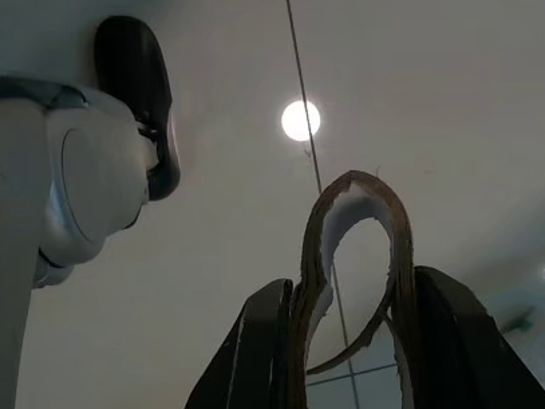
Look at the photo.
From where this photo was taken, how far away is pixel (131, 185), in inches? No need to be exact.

about 13 in

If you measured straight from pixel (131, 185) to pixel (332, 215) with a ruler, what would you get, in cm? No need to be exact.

about 25 cm

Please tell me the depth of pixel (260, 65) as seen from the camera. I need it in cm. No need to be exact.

about 62 cm

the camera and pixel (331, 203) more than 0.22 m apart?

nope

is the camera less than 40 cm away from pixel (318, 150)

nope

